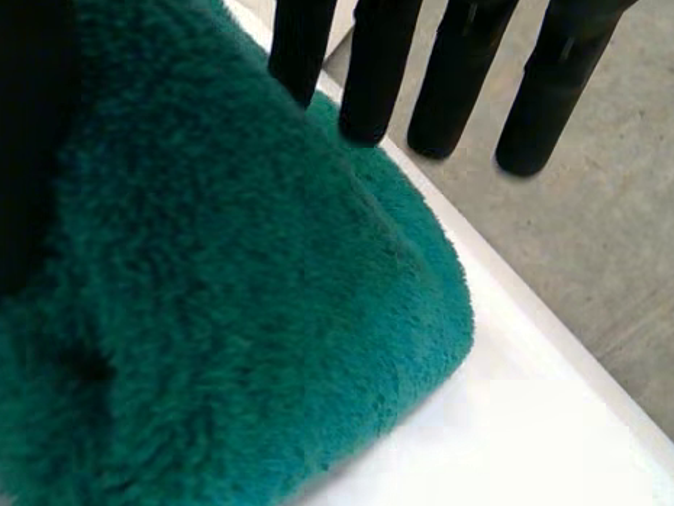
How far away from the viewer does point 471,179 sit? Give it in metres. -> 0.730 meters.
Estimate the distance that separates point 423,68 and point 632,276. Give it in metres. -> 0.382 meters.
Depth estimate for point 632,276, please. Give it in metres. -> 0.609 meters.
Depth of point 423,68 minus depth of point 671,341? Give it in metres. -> 0.216 meters.
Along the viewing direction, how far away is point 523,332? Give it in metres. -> 0.439 meters.
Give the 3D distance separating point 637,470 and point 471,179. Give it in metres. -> 0.433 meters.
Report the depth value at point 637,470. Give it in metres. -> 0.361 meters.
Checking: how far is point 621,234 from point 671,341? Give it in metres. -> 0.119 meters.
